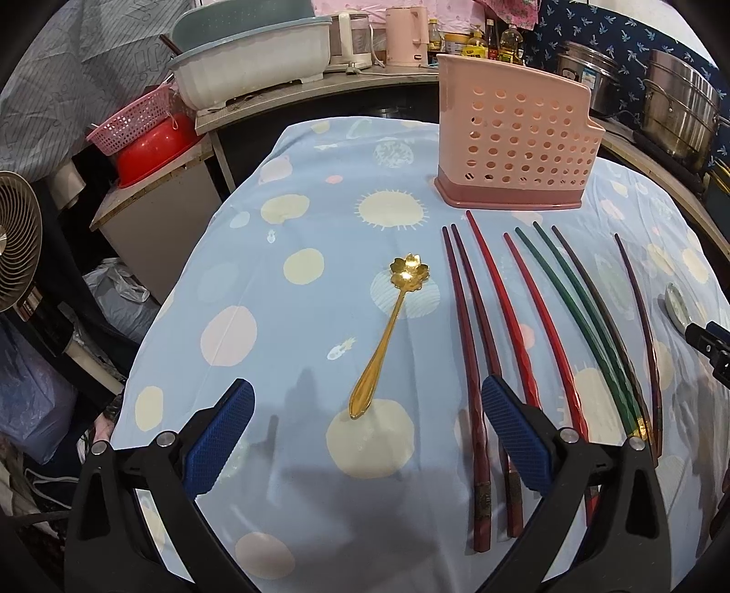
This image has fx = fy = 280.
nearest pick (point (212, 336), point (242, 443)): Point (242, 443).
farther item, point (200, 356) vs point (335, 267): Point (335, 267).
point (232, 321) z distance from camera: 18.7 centimeters.
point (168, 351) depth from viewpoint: 17.3 centimeters.
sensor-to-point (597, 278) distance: 18.8 centimeters.
